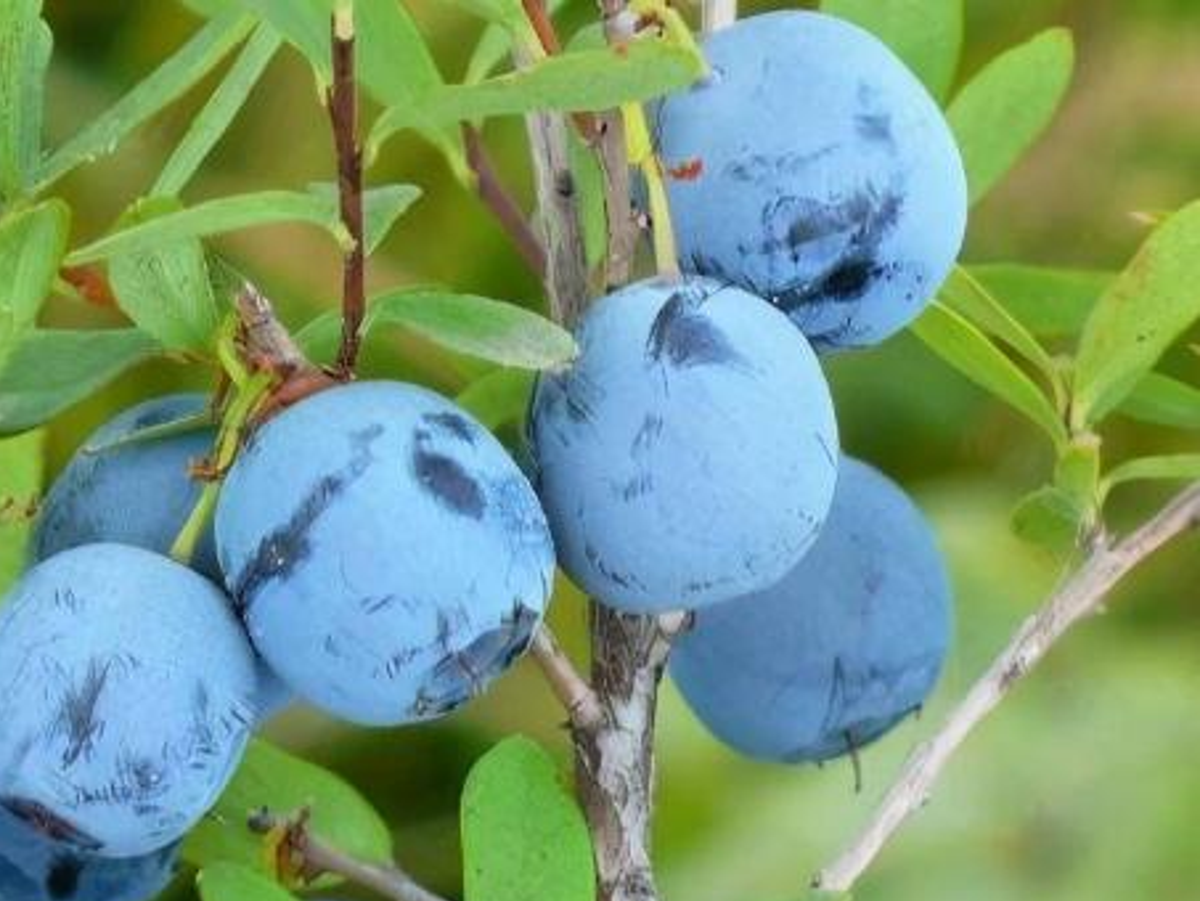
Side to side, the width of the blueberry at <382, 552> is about 1.1 cm.
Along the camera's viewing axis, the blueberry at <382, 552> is 12.9 cm out.
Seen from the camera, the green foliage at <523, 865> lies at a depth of 13.8 cm.
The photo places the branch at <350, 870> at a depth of 15.3 cm.
